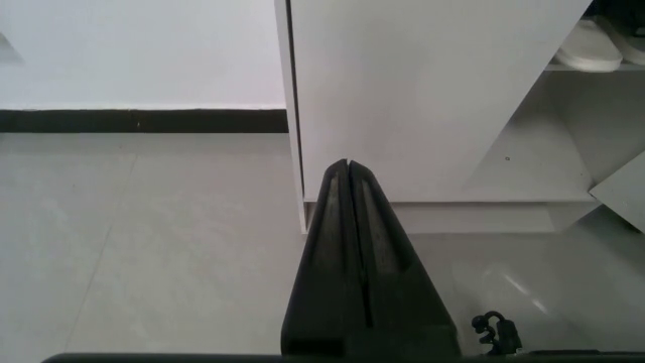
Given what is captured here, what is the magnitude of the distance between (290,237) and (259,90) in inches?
9.97

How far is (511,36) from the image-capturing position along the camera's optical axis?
23.9cm

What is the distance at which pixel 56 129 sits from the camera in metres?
0.613

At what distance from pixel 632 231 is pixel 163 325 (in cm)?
75.0

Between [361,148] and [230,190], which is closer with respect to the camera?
[361,148]

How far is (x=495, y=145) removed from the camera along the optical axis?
46.3 cm

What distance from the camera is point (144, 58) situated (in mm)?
506

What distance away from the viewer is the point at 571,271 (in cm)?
49.5

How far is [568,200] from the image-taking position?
420 mm

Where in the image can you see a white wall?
(130,50)

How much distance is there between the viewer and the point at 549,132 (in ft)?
1.539

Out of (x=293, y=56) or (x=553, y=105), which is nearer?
(x=293, y=56)

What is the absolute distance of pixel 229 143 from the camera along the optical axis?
0.616m

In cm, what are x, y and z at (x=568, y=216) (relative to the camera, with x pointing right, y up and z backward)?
(37.9, -4.6, -48.4)

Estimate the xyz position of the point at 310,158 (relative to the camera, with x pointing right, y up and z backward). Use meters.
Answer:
(-0.008, 0.030, -0.356)

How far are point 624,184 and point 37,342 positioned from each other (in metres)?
0.777

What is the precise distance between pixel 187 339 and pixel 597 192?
0.570 m
